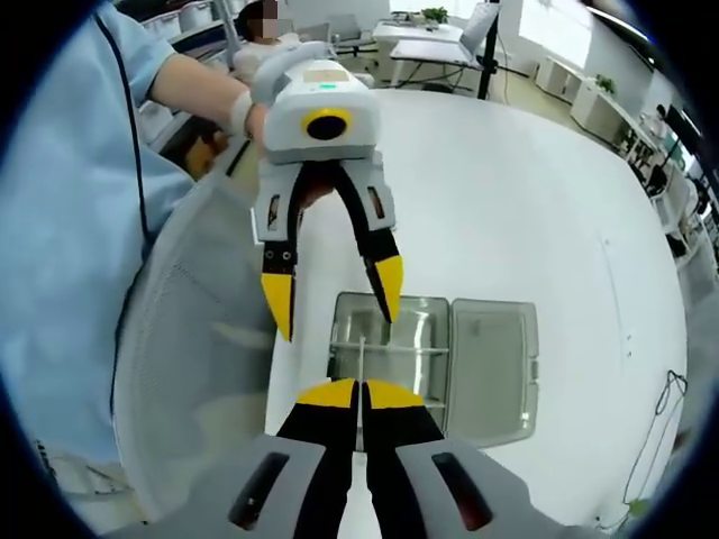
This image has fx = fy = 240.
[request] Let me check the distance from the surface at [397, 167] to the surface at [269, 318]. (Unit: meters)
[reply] roughly 0.315 meters
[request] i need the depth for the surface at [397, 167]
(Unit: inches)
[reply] roughly 14.6 inches
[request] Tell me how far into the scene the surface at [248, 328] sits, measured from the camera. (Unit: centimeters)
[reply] roughly 29.5 centimeters
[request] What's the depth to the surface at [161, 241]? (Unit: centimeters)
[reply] roughly 17.6 centimeters
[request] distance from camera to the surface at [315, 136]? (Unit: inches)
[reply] roughly 4.7 inches
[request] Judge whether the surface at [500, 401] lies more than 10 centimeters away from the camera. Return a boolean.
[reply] true
